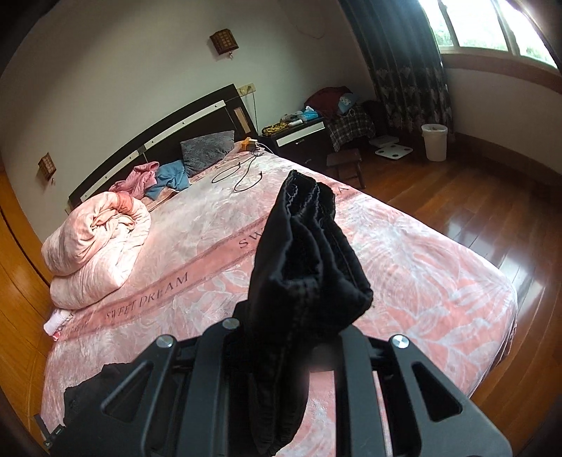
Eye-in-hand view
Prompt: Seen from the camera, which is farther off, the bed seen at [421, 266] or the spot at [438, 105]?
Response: spot at [438, 105]

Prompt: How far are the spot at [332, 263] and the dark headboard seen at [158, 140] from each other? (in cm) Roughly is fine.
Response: 203

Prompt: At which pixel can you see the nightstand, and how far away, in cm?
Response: [299, 135], 170 centimetres

